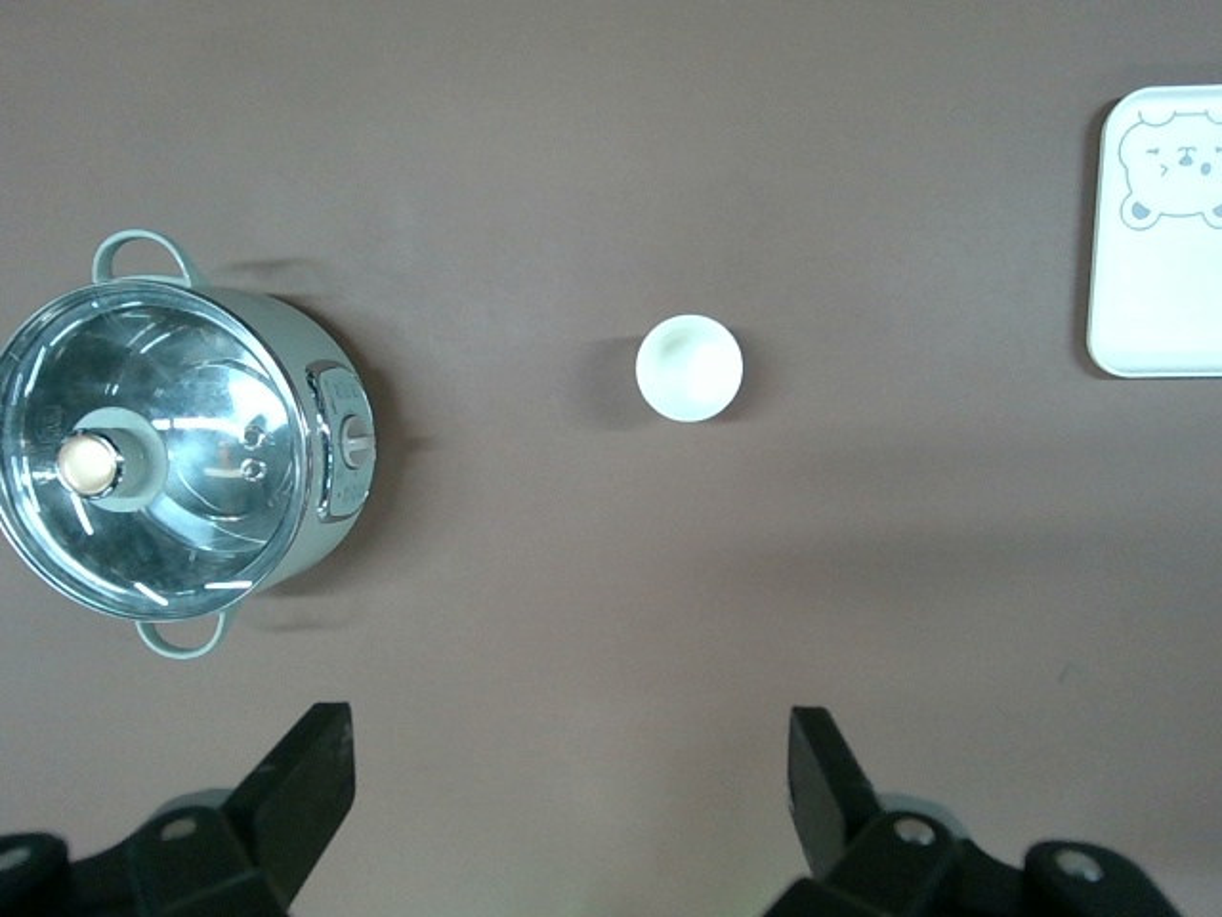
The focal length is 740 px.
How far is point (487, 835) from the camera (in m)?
0.685
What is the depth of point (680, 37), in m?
0.587
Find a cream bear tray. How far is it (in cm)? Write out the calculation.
Pixel: (1156, 277)
Opposite edges: (1155, 88), (1155, 375)
Size in the image = 375 - 88 = 287 px
Physical size ~ 22.0 cm
Distance from the camera = focal length * physical size / size in the image = 740 * 22.0 / 287 = 56.7 cm
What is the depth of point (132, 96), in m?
0.616
